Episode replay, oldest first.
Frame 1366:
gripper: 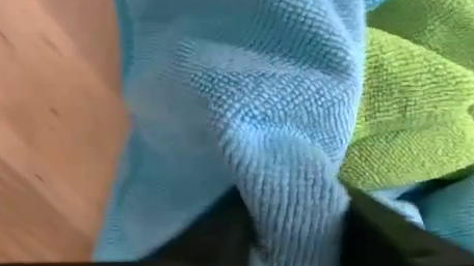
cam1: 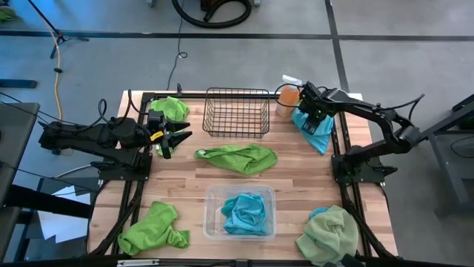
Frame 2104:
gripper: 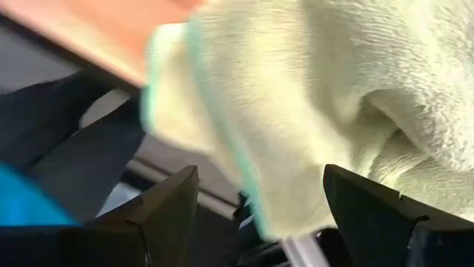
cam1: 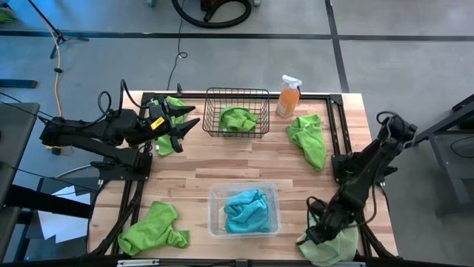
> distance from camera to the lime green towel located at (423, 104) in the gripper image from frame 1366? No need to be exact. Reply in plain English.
Approximately 122 mm.
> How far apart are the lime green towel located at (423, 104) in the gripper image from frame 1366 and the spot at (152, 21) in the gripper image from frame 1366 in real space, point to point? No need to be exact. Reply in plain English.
Straight line: 101 mm.
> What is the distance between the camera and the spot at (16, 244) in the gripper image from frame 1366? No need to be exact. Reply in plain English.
Its depth is about 171 mm.
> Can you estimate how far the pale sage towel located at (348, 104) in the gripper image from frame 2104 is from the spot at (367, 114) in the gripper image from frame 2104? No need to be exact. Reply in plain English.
Looks like 12 mm.
